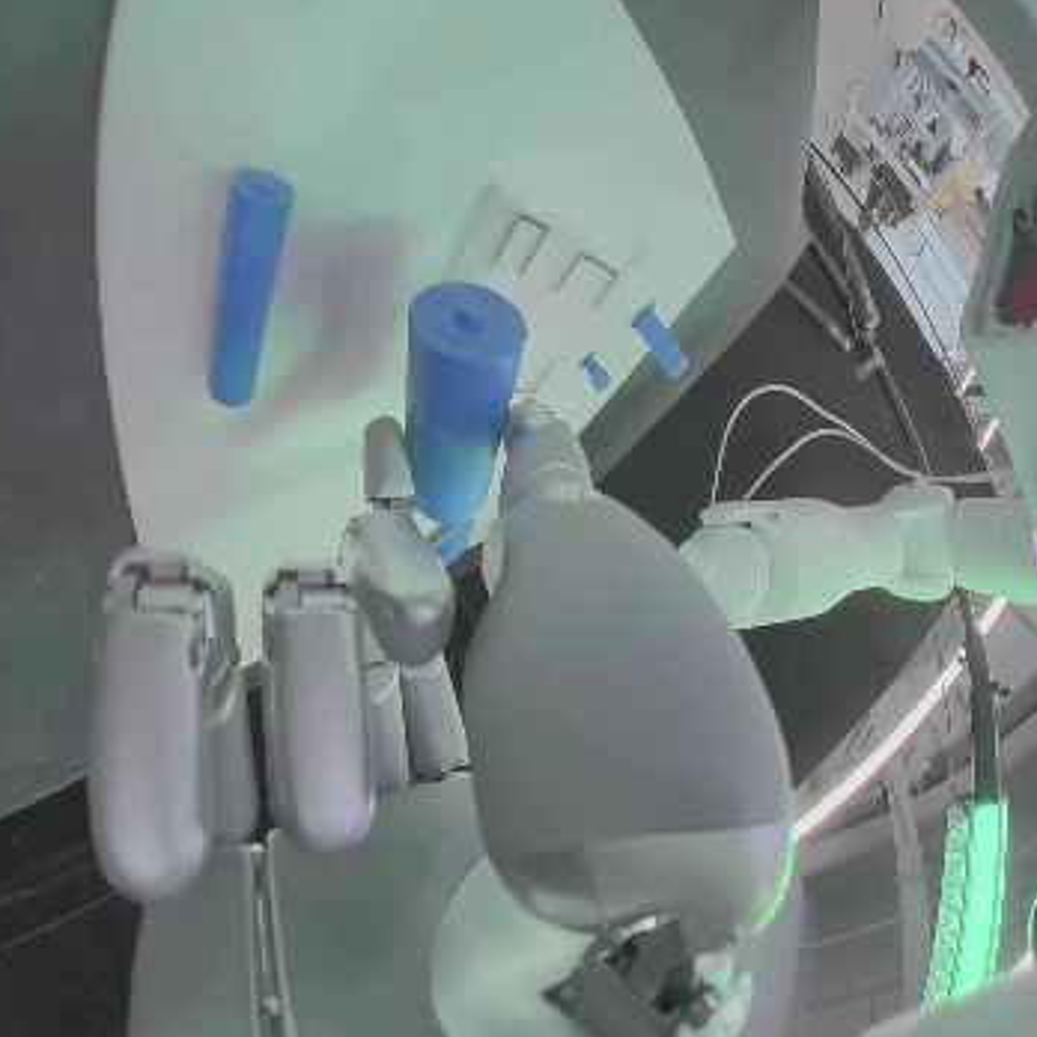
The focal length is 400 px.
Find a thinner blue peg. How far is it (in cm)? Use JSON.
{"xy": [248, 281], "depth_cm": 7.4}
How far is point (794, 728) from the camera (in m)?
0.84
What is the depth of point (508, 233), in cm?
11.7
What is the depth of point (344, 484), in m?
0.19
